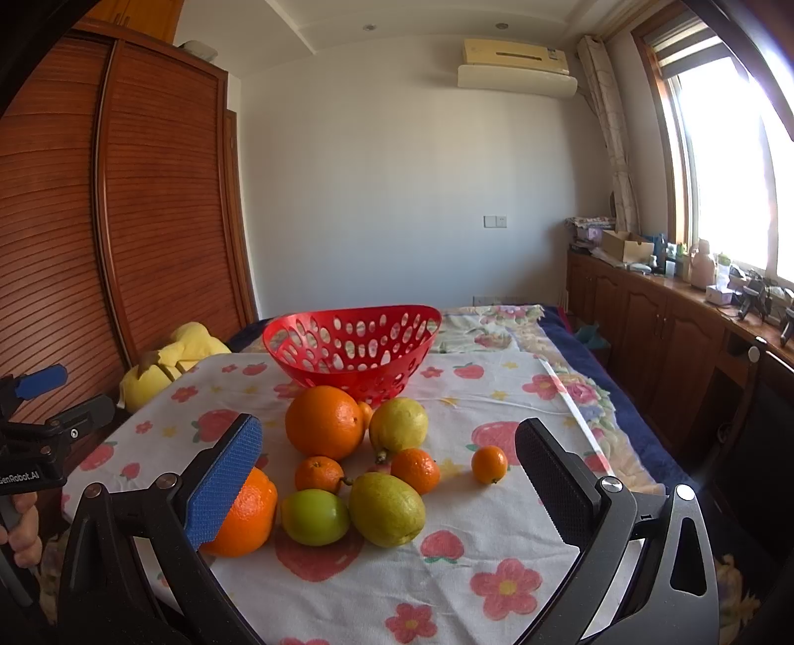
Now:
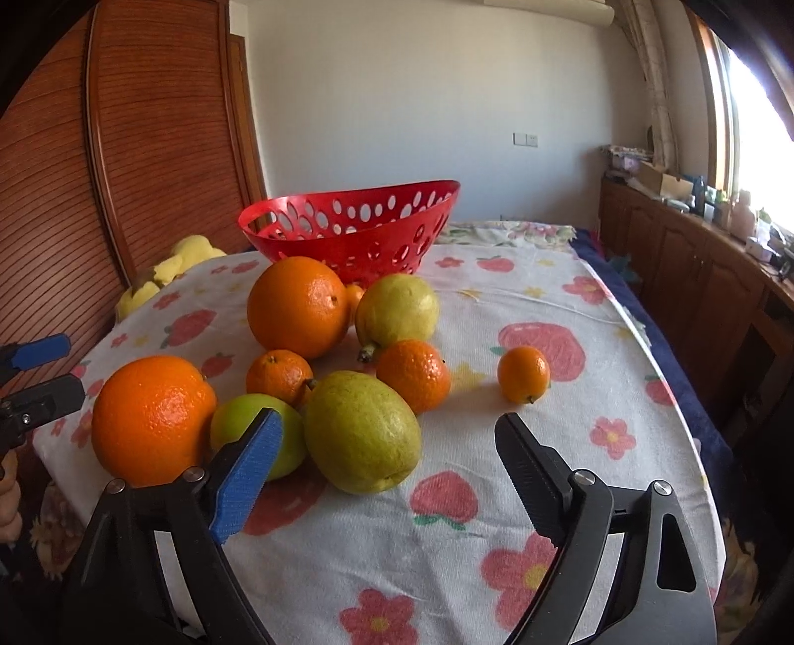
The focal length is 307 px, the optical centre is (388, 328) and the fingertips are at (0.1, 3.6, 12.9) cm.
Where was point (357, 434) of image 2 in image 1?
[391, 510]
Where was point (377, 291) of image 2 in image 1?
[386, 414]
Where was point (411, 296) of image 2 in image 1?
[409, 417]
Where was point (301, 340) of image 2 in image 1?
[333, 449]
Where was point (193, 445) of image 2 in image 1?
[269, 526]
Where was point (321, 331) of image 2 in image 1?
[347, 441]
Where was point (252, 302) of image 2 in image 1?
[291, 419]
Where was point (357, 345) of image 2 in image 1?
[371, 449]
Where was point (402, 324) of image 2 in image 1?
[404, 436]
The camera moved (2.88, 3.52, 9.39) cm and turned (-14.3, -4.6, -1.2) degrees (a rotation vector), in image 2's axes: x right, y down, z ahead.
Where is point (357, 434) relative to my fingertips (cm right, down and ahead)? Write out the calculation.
Match in image 1: (391, 510)
Lens distortion: significant, but it mostly cancels in the depth
Corrected for the turn = (391, 510) rotated by (14.3, 4.6, 1.2) degrees = (412, 419)
Parallax in x = 412 − 357 = 55 px
Pixels from centre = 412 − 388 = 24 px
Depth = (focal length × move right − pixels from centre × move ahead) ÷ parallax = (307 × 2.88 − 24 × 9.39) ÷ 55 = (884.16 − 225.36) ÷ 55 = 658.8 ÷ 55 = 12.0 cm
Right of the camera ≈ -1.3 cm
Down from the camera ≈ 4.3 cm
Offset = (right, down, depth) − fingertips = (-1.3, 4.3, 12.0) − (0.1, 3.6, 12.9) = (-1.4, 0.7, -0.9) cm
Would closing now pinch that exact spot? yes
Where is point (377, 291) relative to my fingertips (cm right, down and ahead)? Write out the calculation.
Match in image 1: (386, 414)
Lens distortion: small
Corrected for the turn = (386, 414) rotated by (14.3, 4.6, 1.2) degrees = (409, 336)
Parallax in y = 336 − 291 = 45 px
Pixels from centre = 336 − 328 = 8 px
Depth = (focal length × move down − pixels from centre × move ahead) ÷ parallax = (307 × 3.52 − 8 × 9.39) ÷ 45 = (1080.64 − 75.12) ÷ 45 = 1005.52 ÷ 45 = 22.3 cm
Right of the camera = (x − centre x) × depth ÷ focal length = (377 − 388) × 22.3 ÷ 307 = -0.8 cm
Down from the camera = (y − centre y) × depth ÷ focal length = (291 − 328) × 22.3 ÷ 307 = -2.7 cm
Offset = (right, down, depth) − fingertips = (-0.8, -2.7, 22.3) − (0.1, 3.6, 12.9) = (-0.9, -6.3, 9.4) cm
Would closing now pinch that exact spot? no
